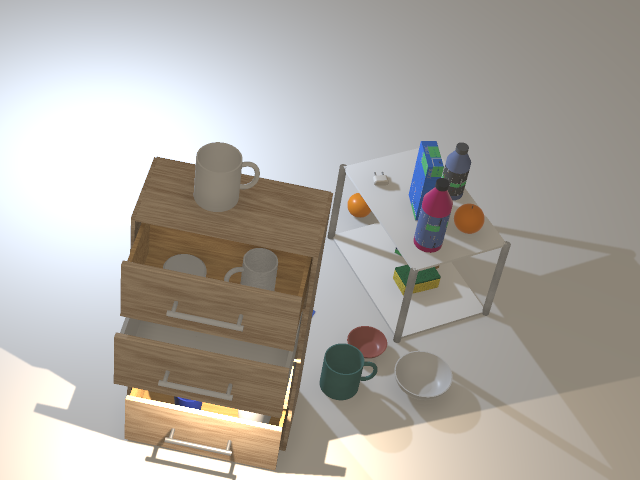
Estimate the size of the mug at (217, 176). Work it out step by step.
Actual size: about 12.6 cm
Edge pixels: (195, 200), (240, 152)
Size in pixels = sqrt((240 - 195)^2 + (200 - 152)^2) = 66 px
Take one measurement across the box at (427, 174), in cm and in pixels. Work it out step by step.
Actual size: about 19.5 cm
Edge pixels: (417, 220), (435, 141)
Size in pixels = sqrt((435 - 417)^2 + (220 - 141)^2) = 81 px
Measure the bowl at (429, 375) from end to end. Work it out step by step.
Actual size: about 13.1 cm
Edge pixels: (395, 375), (451, 375)
Size in pixels = 451 - 395 = 56 px
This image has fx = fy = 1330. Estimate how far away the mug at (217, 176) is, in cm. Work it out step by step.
Depth = focal length * actual size / size in pixels = 1330 * 12.6 / 66 = 253.9 cm
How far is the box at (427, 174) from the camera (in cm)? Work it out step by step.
Depth = focal length * actual size / size in pixels = 1330 * 19.5 / 81 = 320.2 cm
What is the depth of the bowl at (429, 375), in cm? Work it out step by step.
Depth = focal length * actual size / size in pixels = 1330 * 13.1 / 56 = 311.1 cm
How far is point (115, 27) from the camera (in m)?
3.915
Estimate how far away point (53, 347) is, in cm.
306.9
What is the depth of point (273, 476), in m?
2.895
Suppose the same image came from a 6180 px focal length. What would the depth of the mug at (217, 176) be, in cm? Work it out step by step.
Depth = focal length * actual size / size in pixels = 6180 * 12.6 / 66 = 1179.8 cm
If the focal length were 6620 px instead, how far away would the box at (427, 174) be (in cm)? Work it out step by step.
Depth = focal length * actual size / size in pixels = 6620 * 19.5 / 81 = 1593.7 cm
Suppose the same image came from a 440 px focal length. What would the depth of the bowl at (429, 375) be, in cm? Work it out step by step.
Depth = focal length * actual size / size in pixels = 440 * 13.1 / 56 = 102.9 cm
